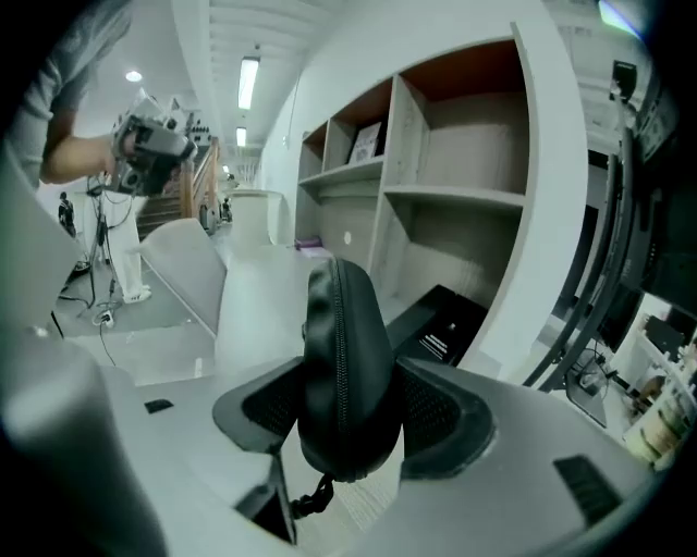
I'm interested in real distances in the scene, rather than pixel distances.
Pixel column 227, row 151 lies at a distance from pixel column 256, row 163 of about 88 centimeters.
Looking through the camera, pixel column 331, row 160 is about 51 centimeters away.
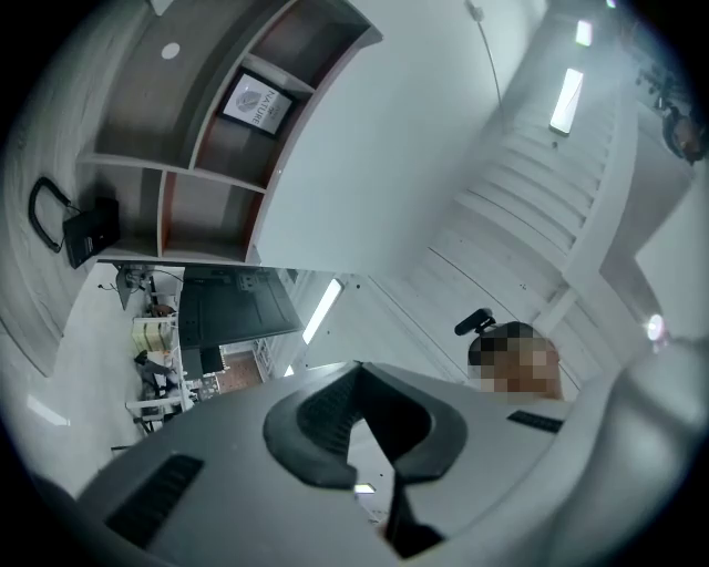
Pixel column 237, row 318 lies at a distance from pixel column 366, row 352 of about 183 centimeters.
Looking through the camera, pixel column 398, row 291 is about 195 centimeters away.
